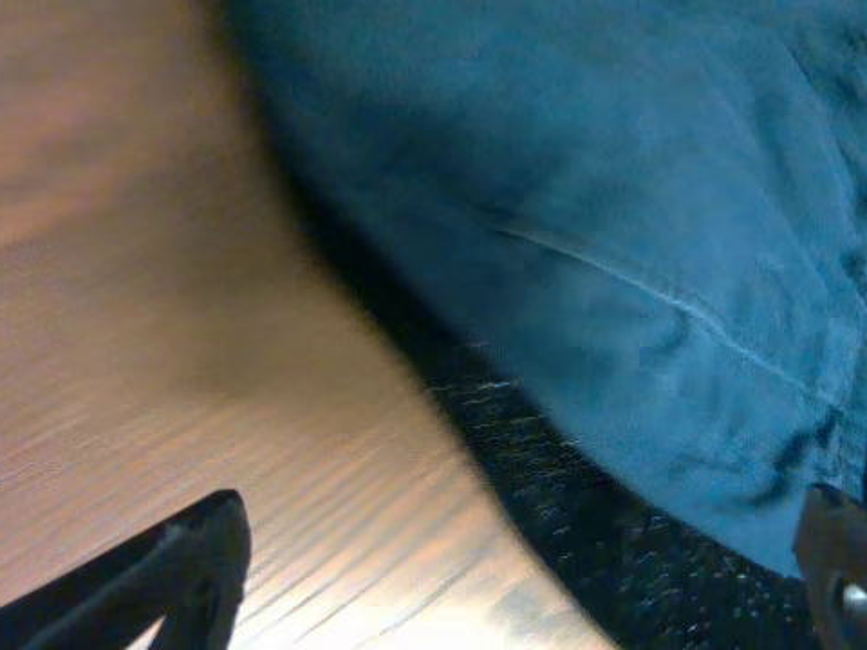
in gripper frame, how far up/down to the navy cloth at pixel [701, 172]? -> up: 0.031 meters
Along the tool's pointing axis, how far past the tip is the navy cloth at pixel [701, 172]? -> 0.155 meters
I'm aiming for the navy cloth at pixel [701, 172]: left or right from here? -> right
